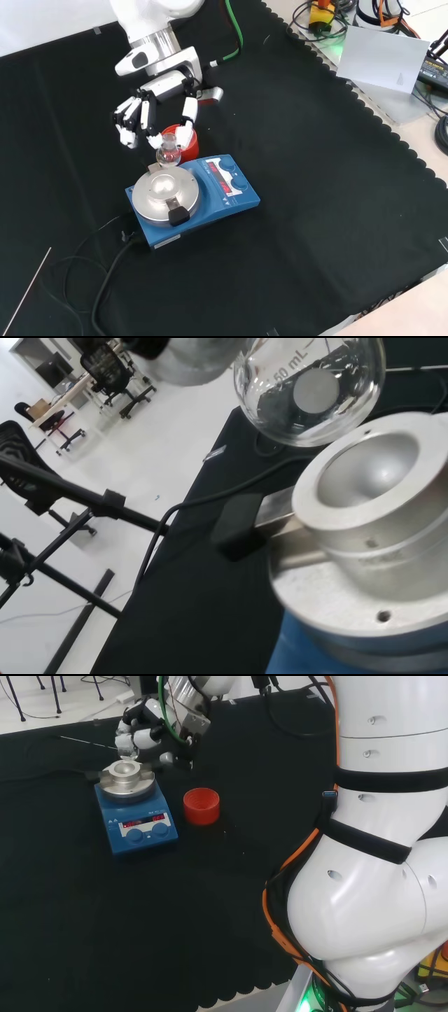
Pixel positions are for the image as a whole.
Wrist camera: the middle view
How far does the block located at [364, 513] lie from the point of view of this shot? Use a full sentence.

Seen from the camera, the block located at [364, 513] lies at a depth of 17.9 centimeters.

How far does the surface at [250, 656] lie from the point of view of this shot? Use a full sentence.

Seen from the camera, the surface at [250, 656] lies at a depth of 33.2 centimeters.

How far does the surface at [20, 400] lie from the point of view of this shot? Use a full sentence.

Seen from the camera, the surface at [20, 400] lies at a depth of 561.2 centimeters.

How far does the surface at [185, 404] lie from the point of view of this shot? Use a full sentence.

Seen from the camera, the surface at [185, 404] lies at a depth of 403.6 centimeters.

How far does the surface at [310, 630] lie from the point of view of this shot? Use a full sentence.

Seen from the camera, the surface at [310, 630] lies at a depth of 20.8 centimeters.

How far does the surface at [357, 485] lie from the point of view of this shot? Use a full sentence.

Seen from the camera, the surface at [357, 485] lies at a depth of 21.5 centimeters.

